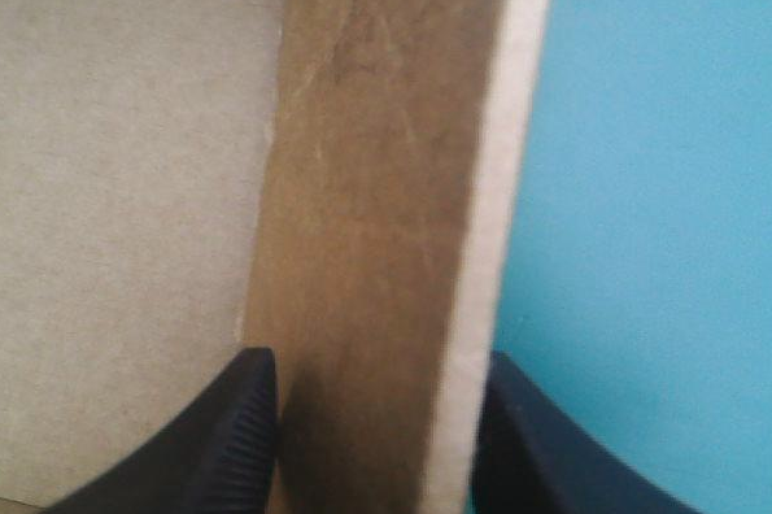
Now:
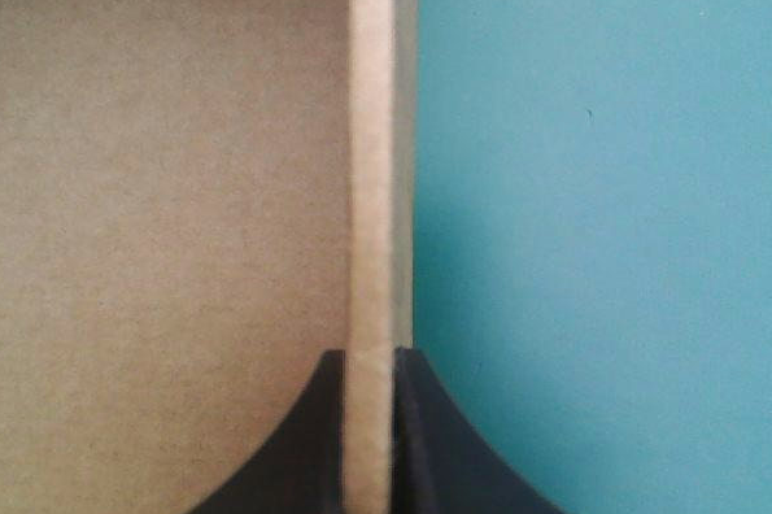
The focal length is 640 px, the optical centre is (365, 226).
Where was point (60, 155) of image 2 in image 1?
out of view
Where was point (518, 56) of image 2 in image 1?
out of view
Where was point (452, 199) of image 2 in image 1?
hidden
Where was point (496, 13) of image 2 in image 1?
out of view
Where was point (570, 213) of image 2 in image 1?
[697, 81]
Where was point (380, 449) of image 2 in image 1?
moved
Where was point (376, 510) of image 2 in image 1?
moved
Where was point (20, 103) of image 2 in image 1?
out of view
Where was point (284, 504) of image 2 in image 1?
on the gripper
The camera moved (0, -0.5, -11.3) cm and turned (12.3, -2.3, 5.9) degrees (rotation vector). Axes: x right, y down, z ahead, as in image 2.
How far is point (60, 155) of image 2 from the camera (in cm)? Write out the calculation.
In image 1: out of view, so can't triangulate
Depth ~ 16.9 cm
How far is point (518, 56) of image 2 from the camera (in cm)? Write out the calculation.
In image 1: out of view, so can't triangulate
Depth ~ 30.6 cm
